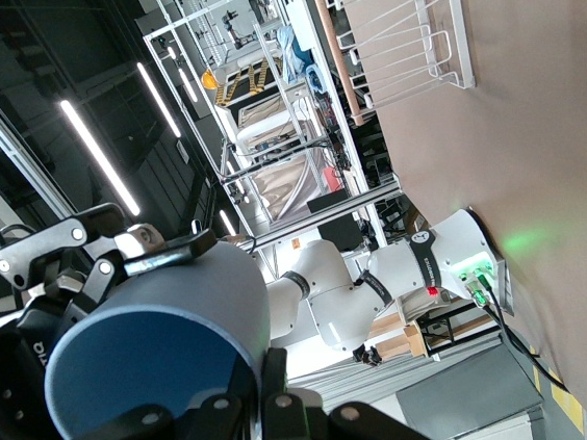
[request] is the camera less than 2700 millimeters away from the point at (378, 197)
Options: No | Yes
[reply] Yes
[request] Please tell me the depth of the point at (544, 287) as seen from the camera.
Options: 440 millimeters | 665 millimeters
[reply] 665 millimeters
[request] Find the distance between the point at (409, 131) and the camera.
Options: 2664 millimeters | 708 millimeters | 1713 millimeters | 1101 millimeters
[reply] 1101 millimeters
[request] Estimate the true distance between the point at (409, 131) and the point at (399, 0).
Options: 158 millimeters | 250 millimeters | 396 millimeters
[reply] 396 millimeters
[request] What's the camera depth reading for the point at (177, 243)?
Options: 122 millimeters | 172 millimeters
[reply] 172 millimeters
